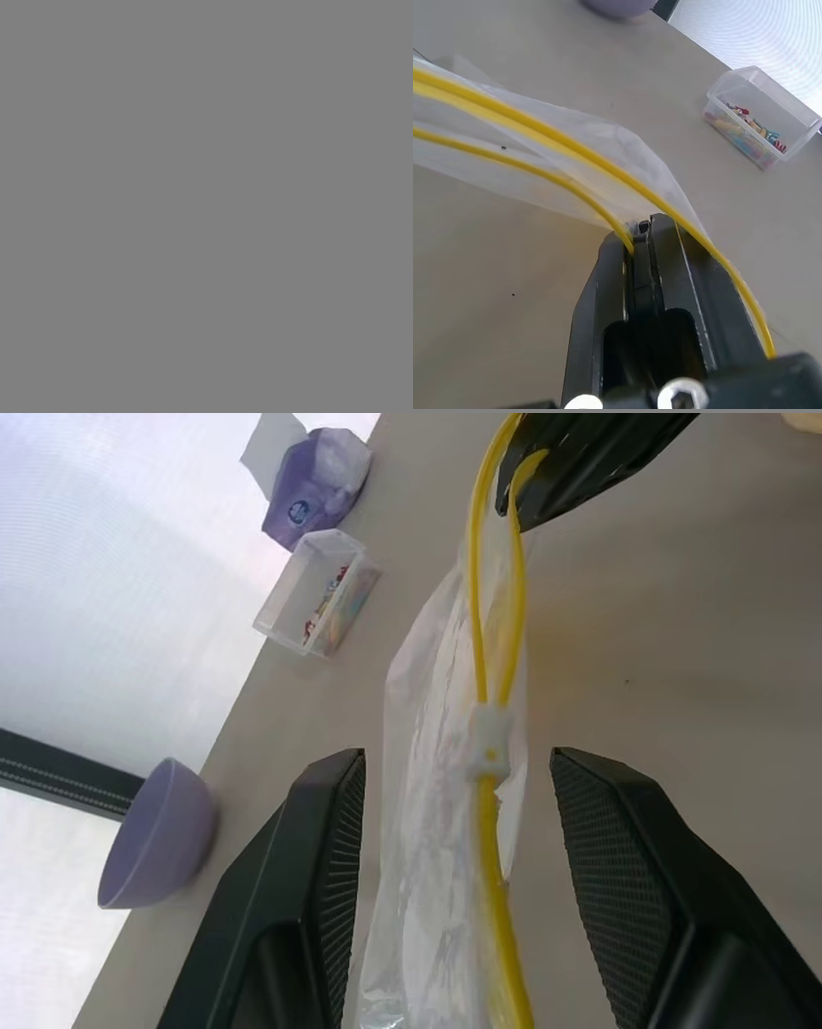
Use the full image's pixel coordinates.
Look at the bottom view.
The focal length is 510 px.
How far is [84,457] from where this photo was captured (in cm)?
64.0

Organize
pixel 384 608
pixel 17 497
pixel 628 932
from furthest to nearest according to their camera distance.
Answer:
pixel 17 497, pixel 384 608, pixel 628 932

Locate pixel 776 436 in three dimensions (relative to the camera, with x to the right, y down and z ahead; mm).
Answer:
(130, -104, 180)

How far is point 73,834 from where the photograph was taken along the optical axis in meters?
0.73

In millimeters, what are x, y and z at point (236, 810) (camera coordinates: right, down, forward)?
(-163, 78, 467)

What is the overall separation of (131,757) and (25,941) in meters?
0.29

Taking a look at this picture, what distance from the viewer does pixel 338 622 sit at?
0.43 metres

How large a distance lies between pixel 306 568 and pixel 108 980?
20.45 inches

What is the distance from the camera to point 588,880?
87 millimetres

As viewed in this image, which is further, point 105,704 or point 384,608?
point 105,704

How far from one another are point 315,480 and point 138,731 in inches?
18.31

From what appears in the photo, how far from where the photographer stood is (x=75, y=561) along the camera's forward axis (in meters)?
0.67

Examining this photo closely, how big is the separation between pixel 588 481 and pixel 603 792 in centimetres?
9.2

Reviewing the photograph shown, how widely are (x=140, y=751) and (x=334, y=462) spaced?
1.688ft

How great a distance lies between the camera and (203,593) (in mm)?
752

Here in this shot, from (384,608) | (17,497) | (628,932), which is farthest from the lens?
(17,497)

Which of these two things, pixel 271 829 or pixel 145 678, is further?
pixel 145 678

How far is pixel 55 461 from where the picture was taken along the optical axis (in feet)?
2.07

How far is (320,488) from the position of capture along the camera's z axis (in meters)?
0.56

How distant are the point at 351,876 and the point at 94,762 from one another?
31.57 inches

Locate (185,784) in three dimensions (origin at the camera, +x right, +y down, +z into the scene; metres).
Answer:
(-0.215, 0.056, 0.476)

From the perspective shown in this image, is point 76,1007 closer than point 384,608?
No

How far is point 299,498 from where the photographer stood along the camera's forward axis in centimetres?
56.8
